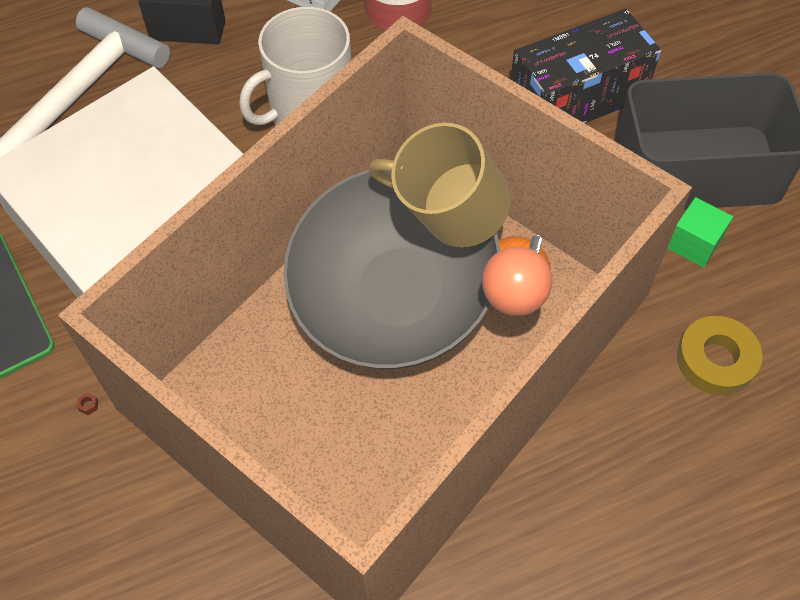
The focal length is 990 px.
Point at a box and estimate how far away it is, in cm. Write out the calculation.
Location: (111, 176)
Edges: (28, 237), (187, 99)
Size in the image = √((187 − 28)² + (237 − 99)²) = 211 px
Real size ≈ 20.2 cm
Depth = focal length × real size / size in the image = 990 × 20.2 / 211 = 94.8 cm
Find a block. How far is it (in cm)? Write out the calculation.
Location: (699, 232)
Edges: (686, 258), (712, 206)
Size in the image = √((712 − 686)² + (258 − 206)²) = 58 px
Real size ≈ 5.5 cm
Depth = focal length × real size / size in the image = 990 × 5.5 / 58 = 93.9 cm
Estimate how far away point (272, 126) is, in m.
1.042
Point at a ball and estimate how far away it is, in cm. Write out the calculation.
Location: (517, 281)
Edges: (482, 281), (551, 281)
Size in the image = 551 − 482 = 69 px
Real size ≈ 5.5 cm
Depth = focal length × real size / size in the image = 990 × 5.5 / 69 = 78.9 cm
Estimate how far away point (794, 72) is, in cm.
107.5
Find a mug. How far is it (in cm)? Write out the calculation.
Location: (445, 180)
Edges: (407, 139), (499, 228)
Size in the image = √((499 − 407)² + (228 − 139)²) = 128 px
Real size ≈ 10.9 cm
Depth = focal length × real size / size in the image = 990 × 10.9 / 128 = 84.3 cm
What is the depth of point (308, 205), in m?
0.923
